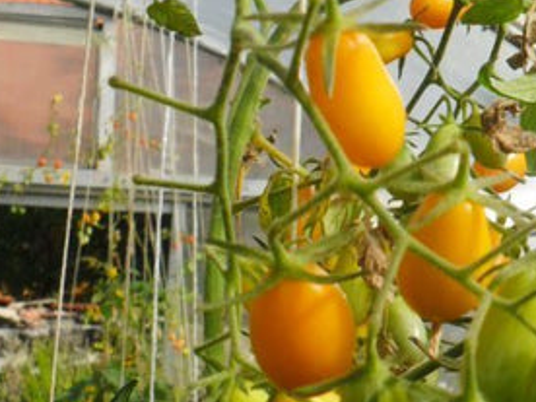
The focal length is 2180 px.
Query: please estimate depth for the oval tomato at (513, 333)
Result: 59.9 centimeters.
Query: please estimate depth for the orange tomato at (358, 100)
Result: 62.0 centimeters.
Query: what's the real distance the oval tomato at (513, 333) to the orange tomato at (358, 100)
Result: 8.2 centimeters.
